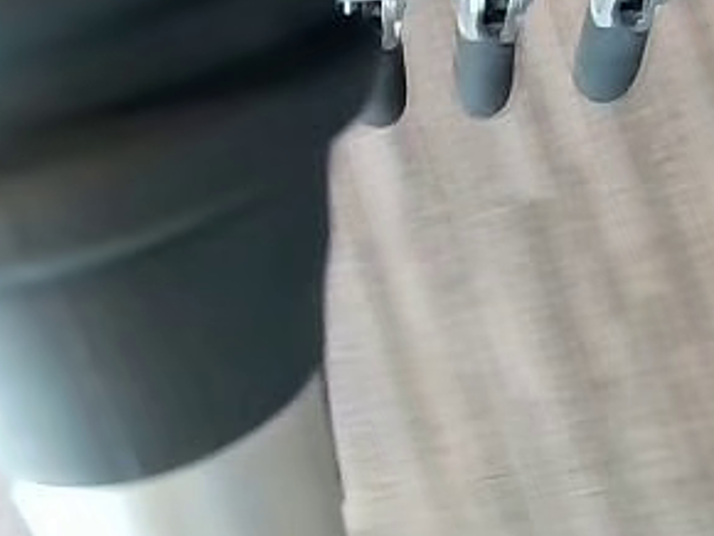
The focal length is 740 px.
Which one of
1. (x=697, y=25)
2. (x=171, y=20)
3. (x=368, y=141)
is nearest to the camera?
(x=171, y=20)

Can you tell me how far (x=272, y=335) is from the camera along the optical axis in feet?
0.22

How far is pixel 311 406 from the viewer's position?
7.5 centimetres

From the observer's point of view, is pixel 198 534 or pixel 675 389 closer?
pixel 198 534

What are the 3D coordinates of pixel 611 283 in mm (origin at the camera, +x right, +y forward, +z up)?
(194, 557, -13)

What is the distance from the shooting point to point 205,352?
64mm

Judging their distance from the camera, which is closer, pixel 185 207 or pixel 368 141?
pixel 185 207

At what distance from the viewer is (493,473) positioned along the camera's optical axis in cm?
61.1

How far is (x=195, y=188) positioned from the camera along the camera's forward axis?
0.06m

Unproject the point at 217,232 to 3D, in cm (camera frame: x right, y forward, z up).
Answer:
(-1.1, 6.2, 0.3)

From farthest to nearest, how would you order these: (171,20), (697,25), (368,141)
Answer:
(368,141) > (697,25) > (171,20)

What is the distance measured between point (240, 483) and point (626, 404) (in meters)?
0.54

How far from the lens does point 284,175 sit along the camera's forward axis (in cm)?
6.4

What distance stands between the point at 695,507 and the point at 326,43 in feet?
1.91

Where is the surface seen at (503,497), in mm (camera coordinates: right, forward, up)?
(118, 609, -181)

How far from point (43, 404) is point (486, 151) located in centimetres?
54.8

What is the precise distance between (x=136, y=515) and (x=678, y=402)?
548mm

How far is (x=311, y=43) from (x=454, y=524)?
2.019 ft

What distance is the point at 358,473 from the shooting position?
66.3cm

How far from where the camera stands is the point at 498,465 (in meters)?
0.61

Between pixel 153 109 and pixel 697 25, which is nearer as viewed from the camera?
pixel 153 109

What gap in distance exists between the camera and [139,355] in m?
0.06

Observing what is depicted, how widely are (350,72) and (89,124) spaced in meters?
0.02
